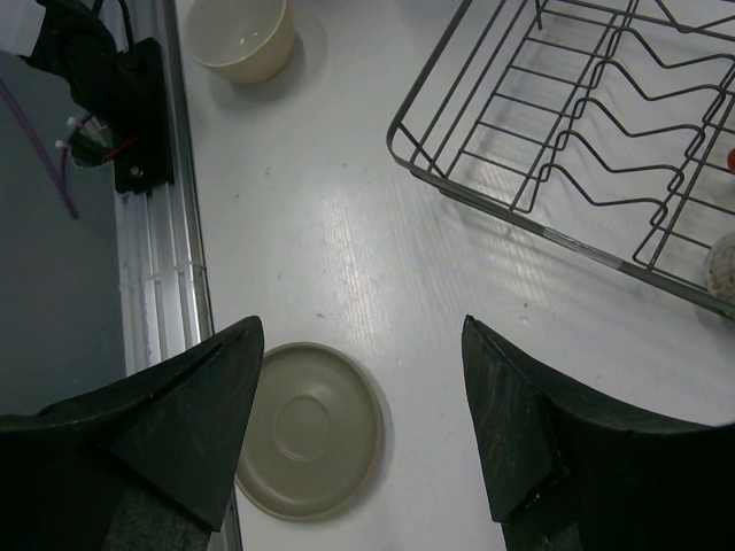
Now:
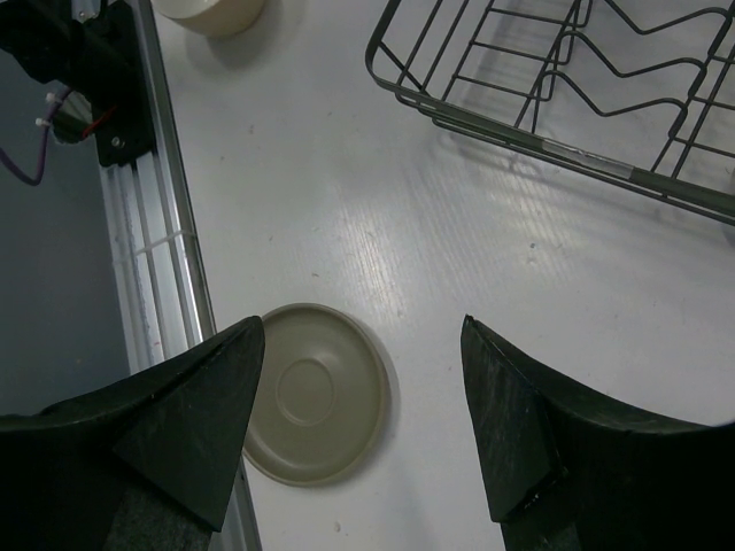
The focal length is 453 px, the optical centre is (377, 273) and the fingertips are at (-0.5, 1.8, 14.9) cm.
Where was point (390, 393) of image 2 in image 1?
[385, 434]
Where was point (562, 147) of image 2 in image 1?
[560, 236]
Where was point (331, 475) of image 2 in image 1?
[323, 512]
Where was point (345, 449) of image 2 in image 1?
[338, 486]
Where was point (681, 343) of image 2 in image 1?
[655, 408]
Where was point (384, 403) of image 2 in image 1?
[378, 444]
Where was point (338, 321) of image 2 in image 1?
[339, 362]
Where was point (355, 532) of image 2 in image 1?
out of view
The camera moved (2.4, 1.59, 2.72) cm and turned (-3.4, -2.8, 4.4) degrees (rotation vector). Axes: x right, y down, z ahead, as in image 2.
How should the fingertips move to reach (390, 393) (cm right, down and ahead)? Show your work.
In image 1: (385, 434)
Lens distortion: small
Without the rotation = (385, 434) rotated by (3.4, 2.8, -4.4) degrees = (418, 403)
Shift in x = 418 - 390 = 28 px
Pixels from centre = 418 - 377 = 41 px
Depth = (focal length · move right - pixels from centre · move ahead) / shift = (453 · 2.4 - 41 · 2.72) / 28 = (1087.2 - 111.52) / 28 = 975.68 / 28 = 34.8 cm
Right of the camera = (x - centre x) · depth / focal length = (390 - 377) · 34.8 / 453 = 1.0 cm
Down from the camera = (y - centre y) · depth / focal length = (393 - 273) · 34.8 / 453 = 9.2 cm
From the fingertips = (right, down, depth) - fingertips = (1.0, 9.2, 34.8) - (-0.5, 1.8, 14.9) = (1.5, 7.4, 19.9) cm
Between the fingers? no
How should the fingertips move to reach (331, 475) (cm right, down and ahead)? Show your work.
In image 1: (323, 512)
Lens distortion: small
Without the rotation = (323, 512) rotated by (3.4, 2.8, -4.4) degrees = (363, 480)
Shift in x = 363 - 331 = 32 px
Pixels from centre = 363 - 377 = -14 px
Depth = (focal length · move right - pixels from centre · move ahead) / shift = (453 · 2.4 - (-14) · 2.72) / 32 = (1087.2 - (-38.08)) / 32 = 1125.28 / 32 = 35.2 cm
Right of the camera ≈ -3.6 cm
Down from the camera ≈ 15.9 cm
From the fingertips = (right, down, depth) - fingertips = (-3.6, 15.9, 35.2) - (-0.5, 1.8, 14.9) = (-3.1, 14.1, 20.3) cm
Between the fingers? no
